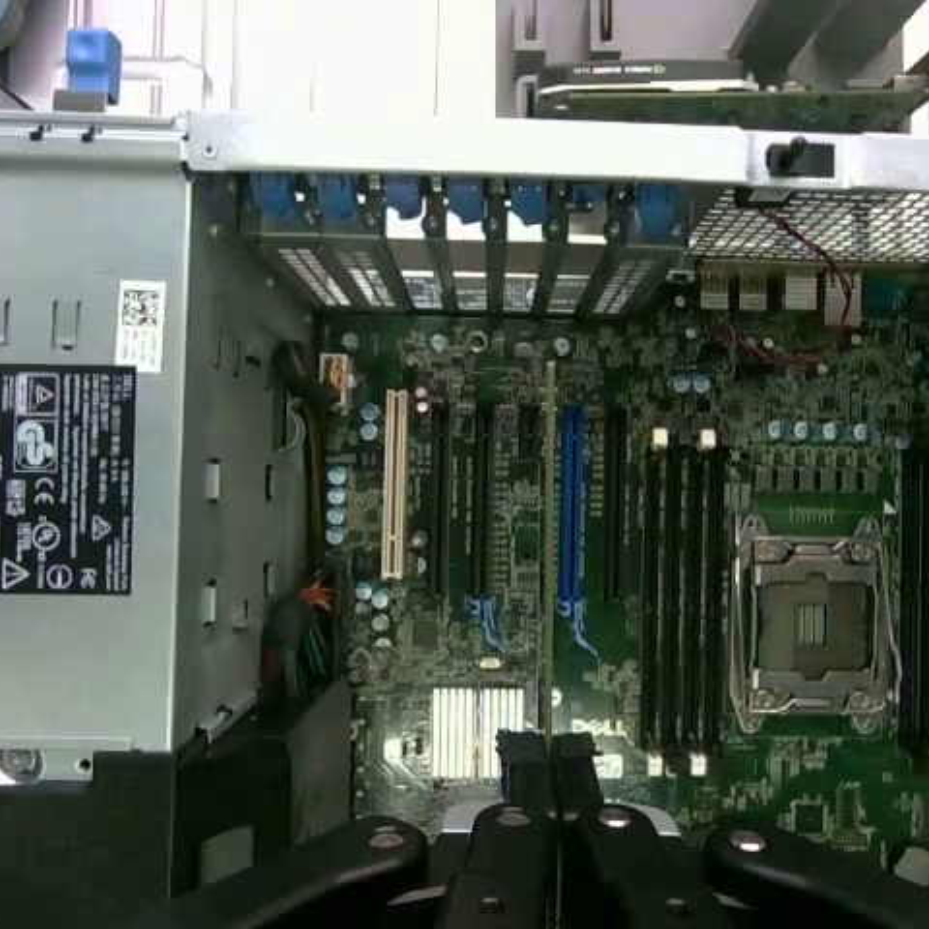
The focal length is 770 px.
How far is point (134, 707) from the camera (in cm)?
21.1
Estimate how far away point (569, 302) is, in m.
0.335
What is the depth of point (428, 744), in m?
0.354
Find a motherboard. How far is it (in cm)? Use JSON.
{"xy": [680, 533], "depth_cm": 36.0}
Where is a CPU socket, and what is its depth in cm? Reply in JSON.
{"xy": [813, 647], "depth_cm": 35.9}
